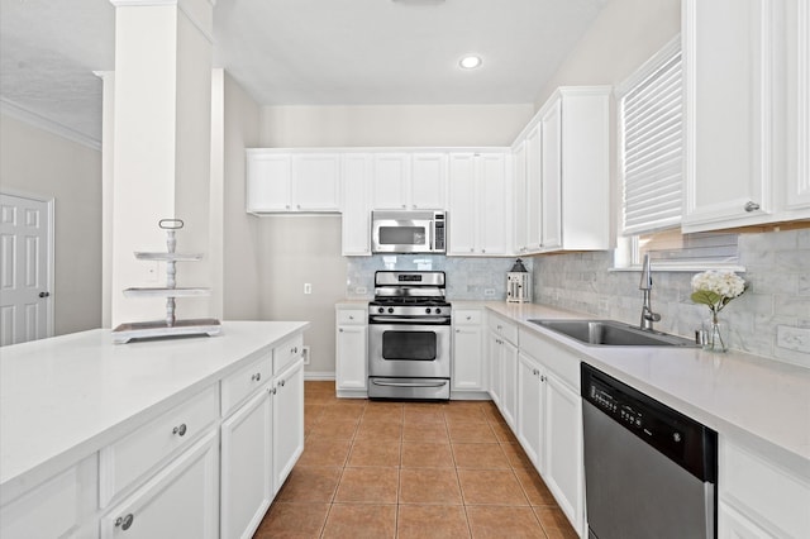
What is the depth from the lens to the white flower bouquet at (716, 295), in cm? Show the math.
Edges: (690, 287), (748, 287)
Physical size parallel to the image plane ≈ 20.9 cm
Size in pixels = 748 − 690 = 58 px
Focal length ≈ 410 px
Depth = focal length × physical size ÷ size in pixels = 410 × 20.9 ÷ 58 = 147.7 cm
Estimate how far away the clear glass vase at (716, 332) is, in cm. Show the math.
Edges: (719, 312), (716, 352)
Physical size parallel to the image plane ≈ 15.8 cm
Size in pixels = √((719 − 716)² + (352 − 312)²) = 40 px
Depth = focal length × physical size ÷ size in pixels = 410 × 15.8 ÷ 40 = 161.9 cm
